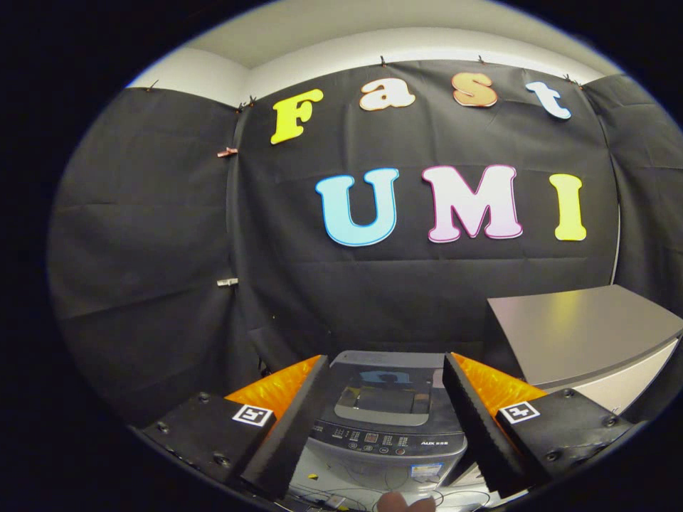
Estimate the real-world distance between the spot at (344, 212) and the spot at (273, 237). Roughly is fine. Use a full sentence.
The vector from the spot at (344, 212) to the spot at (273, 237) has a length of 36 centimetres.
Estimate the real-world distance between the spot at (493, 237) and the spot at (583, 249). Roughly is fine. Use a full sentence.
The vector from the spot at (493, 237) to the spot at (583, 249) has a length of 42 centimetres.
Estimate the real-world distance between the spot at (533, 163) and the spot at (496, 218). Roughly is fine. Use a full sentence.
The vector from the spot at (533, 163) to the spot at (496, 218) has a length of 32 centimetres.
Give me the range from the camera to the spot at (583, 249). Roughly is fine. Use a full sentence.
The z-distance from the camera to the spot at (583, 249) is 53 centimetres.
